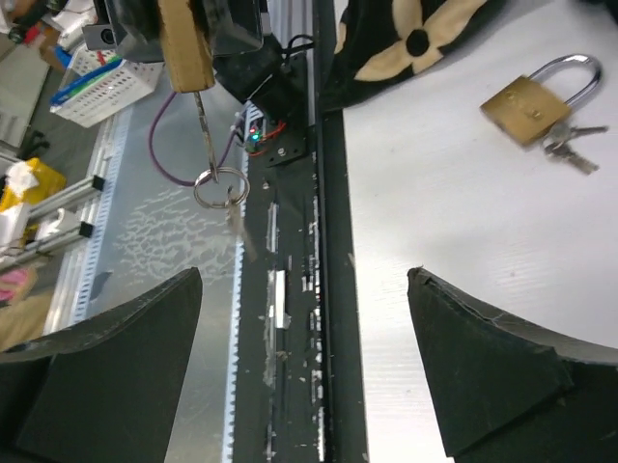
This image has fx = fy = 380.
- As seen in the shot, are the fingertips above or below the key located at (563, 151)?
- The fingertips appear below the key located at (563, 151) in the shot.
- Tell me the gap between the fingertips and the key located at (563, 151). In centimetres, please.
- About 32.0 centimetres.
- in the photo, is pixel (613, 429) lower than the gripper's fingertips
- Yep.
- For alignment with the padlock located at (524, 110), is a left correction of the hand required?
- nope
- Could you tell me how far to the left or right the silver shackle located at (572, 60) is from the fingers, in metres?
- For the silver shackle located at (572, 60): 0.266 metres to the right.
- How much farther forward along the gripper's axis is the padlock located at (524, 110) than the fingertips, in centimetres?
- 24.1 centimetres.
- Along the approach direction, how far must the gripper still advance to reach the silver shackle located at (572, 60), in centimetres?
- The silver shackle located at (572, 60): 28.7 centimetres.
